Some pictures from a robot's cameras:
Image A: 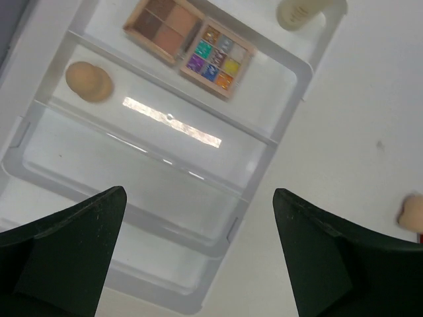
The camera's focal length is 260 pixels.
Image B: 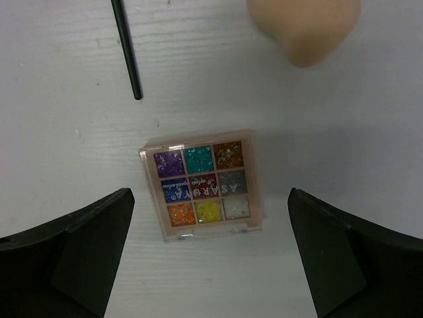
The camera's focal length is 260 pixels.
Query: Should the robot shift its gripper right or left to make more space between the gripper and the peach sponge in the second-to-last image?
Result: Right.
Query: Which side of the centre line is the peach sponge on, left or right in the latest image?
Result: Right.
